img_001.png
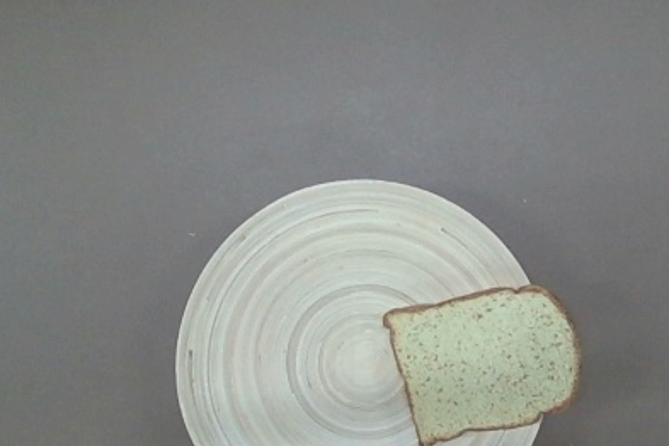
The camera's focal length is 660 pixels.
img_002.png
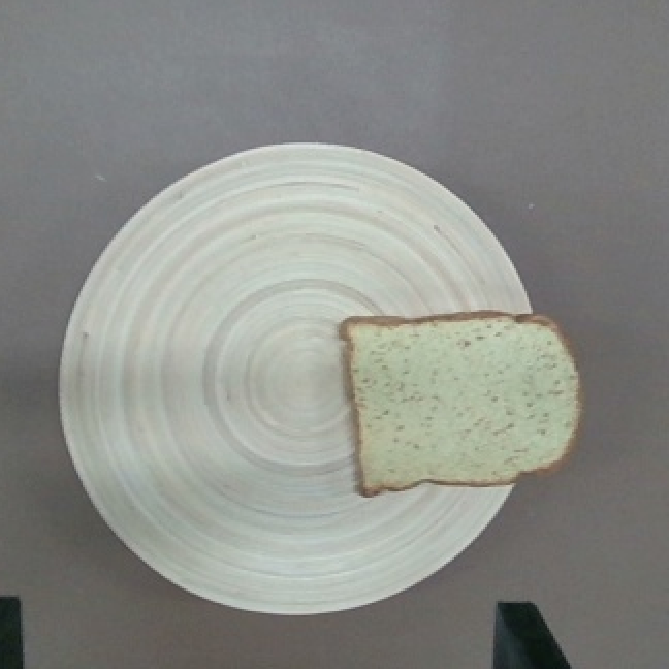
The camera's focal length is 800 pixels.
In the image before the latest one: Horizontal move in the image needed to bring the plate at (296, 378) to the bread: right.
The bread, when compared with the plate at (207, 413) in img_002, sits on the right.
